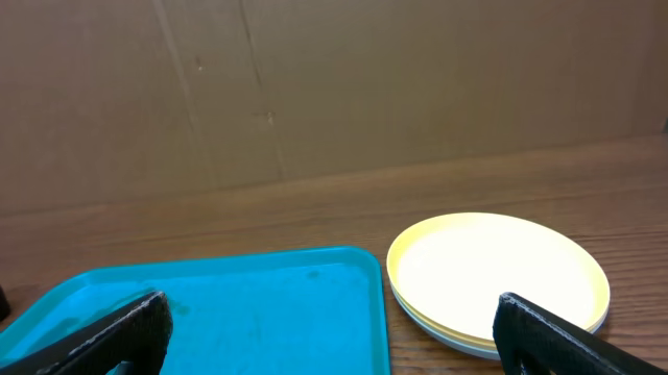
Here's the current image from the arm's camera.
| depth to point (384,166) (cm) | 62.7 |
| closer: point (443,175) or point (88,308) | point (88,308) |
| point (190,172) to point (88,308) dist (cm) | 32.3 |
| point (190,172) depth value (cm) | 67.0 |
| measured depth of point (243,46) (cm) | 56.0 |
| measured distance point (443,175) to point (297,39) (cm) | 32.5 |
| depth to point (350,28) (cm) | 53.4 |
